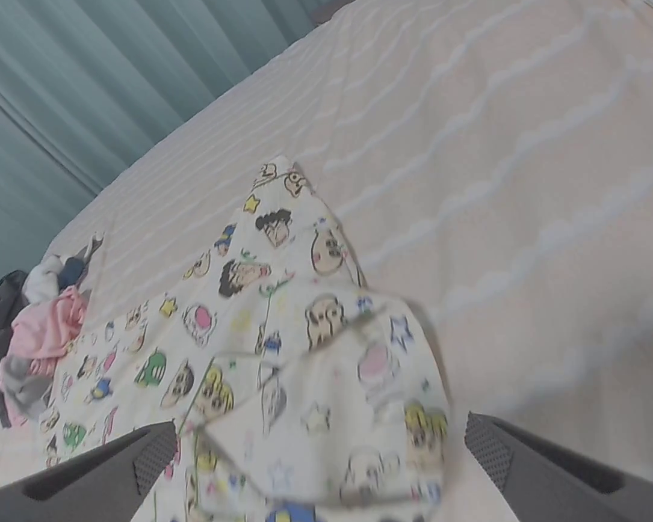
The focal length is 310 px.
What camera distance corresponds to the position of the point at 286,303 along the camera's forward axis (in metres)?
0.267

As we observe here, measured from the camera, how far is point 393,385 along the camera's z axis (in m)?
0.202

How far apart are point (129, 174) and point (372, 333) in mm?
1232

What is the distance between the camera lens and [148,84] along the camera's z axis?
1171mm

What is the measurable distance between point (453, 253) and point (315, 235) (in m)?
0.135

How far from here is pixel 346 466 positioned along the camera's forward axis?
173 millimetres

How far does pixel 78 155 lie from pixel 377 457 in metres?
1.811

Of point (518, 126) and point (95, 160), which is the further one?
point (95, 160)

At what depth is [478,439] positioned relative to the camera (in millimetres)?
86

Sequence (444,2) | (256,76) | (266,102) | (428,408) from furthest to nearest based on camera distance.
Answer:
(256,76) → (266,102) → (444,2) → (428,408)

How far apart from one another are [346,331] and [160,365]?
0.226 m

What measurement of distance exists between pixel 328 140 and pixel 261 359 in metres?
0.303

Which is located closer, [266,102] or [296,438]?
[296,438]

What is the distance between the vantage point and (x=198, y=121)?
976mm

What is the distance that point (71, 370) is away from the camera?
1.410 feet

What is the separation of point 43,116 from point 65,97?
160 millimetres

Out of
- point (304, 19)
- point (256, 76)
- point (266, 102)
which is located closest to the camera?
point (266, 102)

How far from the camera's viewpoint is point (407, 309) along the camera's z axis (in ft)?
0.707

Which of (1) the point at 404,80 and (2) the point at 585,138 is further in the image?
(1) the point at 404,80

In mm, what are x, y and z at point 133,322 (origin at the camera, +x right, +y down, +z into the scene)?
(-282, 89, 403)

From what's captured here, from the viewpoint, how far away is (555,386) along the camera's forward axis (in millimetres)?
148

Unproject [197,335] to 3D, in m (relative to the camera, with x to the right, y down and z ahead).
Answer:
(-0.138, 0.080, 0.314)

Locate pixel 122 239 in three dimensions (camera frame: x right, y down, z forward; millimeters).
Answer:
(-486, -55, 658)
